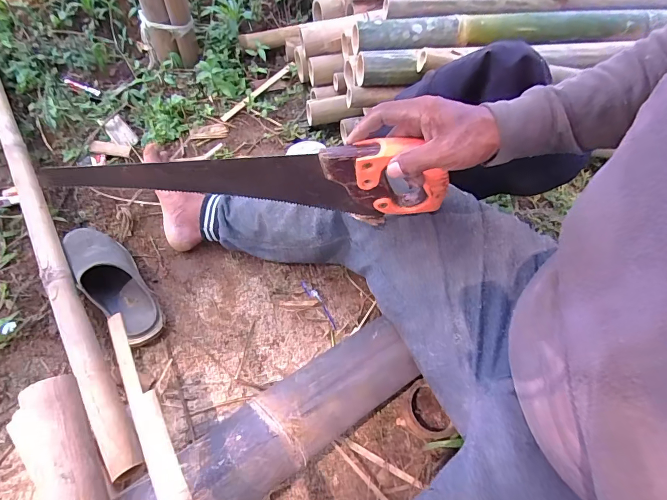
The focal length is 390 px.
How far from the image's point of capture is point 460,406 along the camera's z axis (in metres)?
0.460

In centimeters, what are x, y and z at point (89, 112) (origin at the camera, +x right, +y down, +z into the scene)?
(-60.3, -33.9, 90.5)

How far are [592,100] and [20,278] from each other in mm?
934

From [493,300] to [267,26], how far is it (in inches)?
37.92

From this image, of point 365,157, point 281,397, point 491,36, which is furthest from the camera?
point 491,36

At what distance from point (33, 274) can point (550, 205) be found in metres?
1.027

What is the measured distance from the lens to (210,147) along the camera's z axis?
882 mm

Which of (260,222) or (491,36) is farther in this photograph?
(491,36)

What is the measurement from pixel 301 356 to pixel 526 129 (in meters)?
0.462

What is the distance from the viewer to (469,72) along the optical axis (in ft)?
1.541

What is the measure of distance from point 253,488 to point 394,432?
250 millimetres

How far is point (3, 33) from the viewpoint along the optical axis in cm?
95.3

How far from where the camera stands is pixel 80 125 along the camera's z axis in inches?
34.78

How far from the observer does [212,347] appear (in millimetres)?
656

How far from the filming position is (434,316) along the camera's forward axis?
480 mm

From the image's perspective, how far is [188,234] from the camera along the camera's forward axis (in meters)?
0.722

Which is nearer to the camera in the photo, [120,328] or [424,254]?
[120,328]

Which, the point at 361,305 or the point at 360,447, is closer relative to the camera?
the point at 360,447

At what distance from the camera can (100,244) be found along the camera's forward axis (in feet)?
2.280

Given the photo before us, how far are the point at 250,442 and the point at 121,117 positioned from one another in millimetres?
827

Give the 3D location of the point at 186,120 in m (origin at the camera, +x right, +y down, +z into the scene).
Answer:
(-0.358, -0.314, 0.912)

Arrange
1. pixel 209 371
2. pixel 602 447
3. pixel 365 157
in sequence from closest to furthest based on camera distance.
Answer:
pixel 602 447
pixel 365 157
pixel 209 371

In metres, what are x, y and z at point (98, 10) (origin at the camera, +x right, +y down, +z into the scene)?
(-0.623, -0.634, 0.974)
